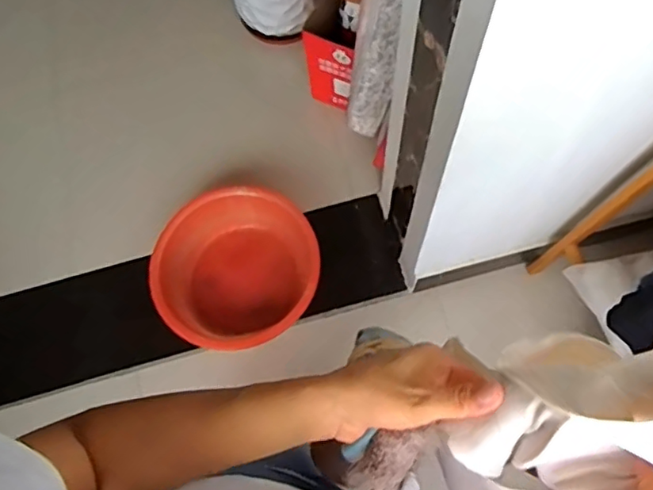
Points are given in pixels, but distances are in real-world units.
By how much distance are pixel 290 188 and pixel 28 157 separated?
975 millimetres

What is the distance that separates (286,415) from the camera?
39.0 centimetres

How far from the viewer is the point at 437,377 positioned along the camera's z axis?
1.291ft

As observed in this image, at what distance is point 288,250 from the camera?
1.513 m

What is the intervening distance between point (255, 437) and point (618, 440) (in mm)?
227

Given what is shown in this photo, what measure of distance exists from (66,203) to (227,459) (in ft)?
6.673

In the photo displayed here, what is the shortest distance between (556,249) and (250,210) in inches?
30.60

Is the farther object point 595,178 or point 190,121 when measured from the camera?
point 190,121

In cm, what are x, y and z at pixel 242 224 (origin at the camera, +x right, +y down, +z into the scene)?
(-22.7, -5.4, 154.9)

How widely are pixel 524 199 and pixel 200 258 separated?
0.815 meters

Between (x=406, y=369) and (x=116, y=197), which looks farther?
(x=116, y=197)

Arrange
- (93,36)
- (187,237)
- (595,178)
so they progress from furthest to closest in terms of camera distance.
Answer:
(93,36)
(187,237)
(595,178)

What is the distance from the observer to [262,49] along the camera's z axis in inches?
72.96

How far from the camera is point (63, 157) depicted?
2.121 meters

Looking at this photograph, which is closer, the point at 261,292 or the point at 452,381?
the point at 452,381

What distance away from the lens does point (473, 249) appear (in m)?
1.339

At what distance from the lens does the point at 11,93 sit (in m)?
1.958

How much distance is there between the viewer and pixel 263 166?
2022mm

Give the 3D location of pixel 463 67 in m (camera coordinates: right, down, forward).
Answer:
(0.176, -0.227, 0.738)

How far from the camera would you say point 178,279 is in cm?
145.2

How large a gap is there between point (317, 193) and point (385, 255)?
49.0 centimetres

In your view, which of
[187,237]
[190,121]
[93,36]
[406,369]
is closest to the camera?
[406,369]

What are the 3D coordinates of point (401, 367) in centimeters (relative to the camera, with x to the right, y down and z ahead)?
(5.1, 8.3, 39.0)
